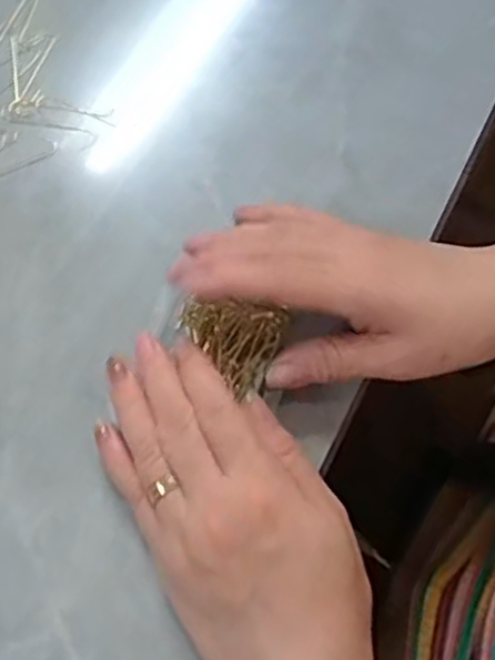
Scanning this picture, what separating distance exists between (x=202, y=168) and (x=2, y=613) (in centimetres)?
24.0

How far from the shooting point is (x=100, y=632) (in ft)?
1.139

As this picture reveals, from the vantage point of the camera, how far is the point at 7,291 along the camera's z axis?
1.274ft

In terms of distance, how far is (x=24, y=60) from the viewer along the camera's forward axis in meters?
0.426

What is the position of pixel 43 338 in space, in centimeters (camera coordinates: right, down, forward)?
(-10.8, 0.3, 38.2)

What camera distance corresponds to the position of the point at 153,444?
0.330 meters

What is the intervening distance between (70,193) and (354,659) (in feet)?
0.856

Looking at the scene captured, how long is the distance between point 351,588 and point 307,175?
209mm

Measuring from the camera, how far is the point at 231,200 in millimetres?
400

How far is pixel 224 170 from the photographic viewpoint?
1.334ft

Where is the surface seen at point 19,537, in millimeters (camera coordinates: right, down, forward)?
(-107, 93, 355)

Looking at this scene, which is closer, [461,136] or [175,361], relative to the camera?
[175,361]

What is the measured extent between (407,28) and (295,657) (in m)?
0.349

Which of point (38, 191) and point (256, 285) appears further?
point (38, 191)

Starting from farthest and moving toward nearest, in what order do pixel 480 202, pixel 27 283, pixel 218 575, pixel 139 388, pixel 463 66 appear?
pixel 480 202, pixel 463 66, pixel 27 283, pixel 139 388, pixel 218 575

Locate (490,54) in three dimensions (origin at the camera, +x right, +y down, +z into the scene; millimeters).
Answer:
(154, -173, 435)

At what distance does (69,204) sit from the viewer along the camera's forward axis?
0.399m

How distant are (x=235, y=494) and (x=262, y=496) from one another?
0.035 ft

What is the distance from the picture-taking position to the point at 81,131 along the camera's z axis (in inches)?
16.28

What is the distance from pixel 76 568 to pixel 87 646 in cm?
3.0

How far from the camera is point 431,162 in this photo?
41.0 cm

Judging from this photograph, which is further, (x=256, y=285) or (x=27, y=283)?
(x=27, y=283)

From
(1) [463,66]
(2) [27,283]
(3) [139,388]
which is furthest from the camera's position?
(1) [463,66]
